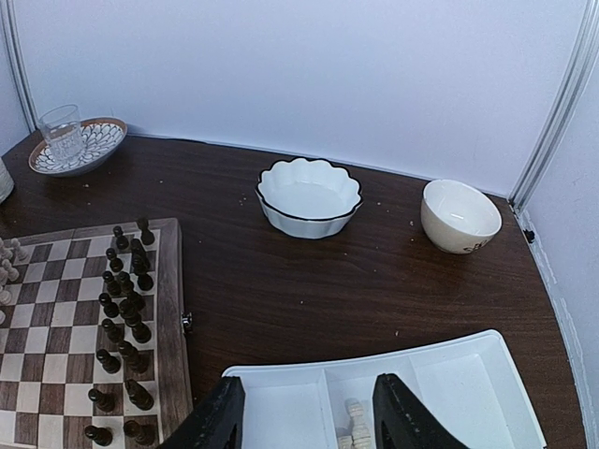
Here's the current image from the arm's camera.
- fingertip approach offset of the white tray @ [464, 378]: 120 millimetres.
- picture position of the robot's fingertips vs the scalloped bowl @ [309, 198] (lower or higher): Lower.
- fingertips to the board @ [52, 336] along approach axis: 102 millimetres.
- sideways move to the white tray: Right by 162 millimetres.
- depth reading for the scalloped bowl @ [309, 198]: 452 millimetres.
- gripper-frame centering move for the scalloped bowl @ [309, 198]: Right by 5 millimetres, then down by 64 millimetres.
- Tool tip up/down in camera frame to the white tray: Down.
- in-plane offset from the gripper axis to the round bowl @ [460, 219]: Right by 228 millimetres, then down by 81 millimetres.
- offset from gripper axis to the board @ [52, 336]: Left by 249 millimetres, then down by 108 millimetres.
